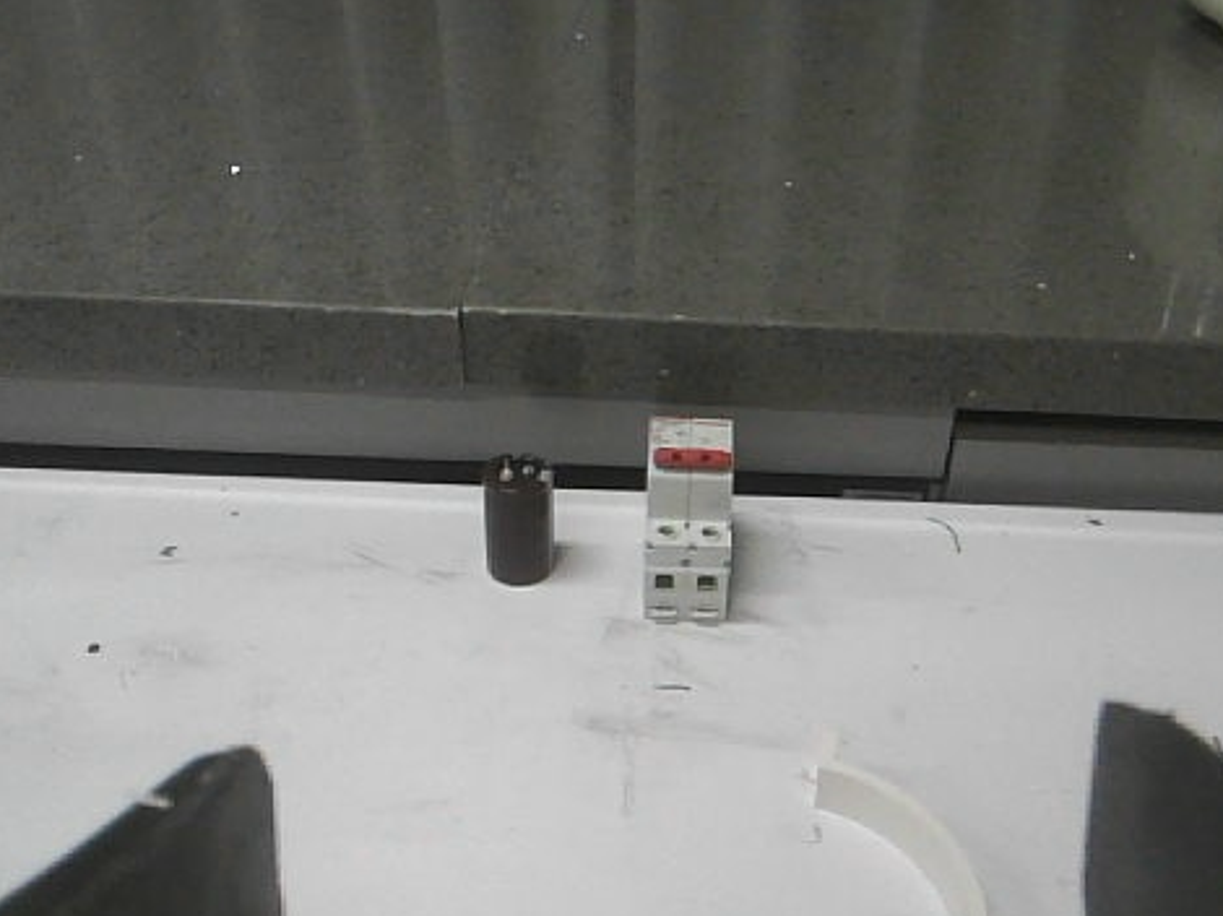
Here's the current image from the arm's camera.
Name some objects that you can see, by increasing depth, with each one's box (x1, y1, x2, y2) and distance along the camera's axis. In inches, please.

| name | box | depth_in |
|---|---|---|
| white circuit breaker | [643, 416, 734, 622] | 20.1 |
| black cylinder | [481, 455, 554, 586] | 20.9 |

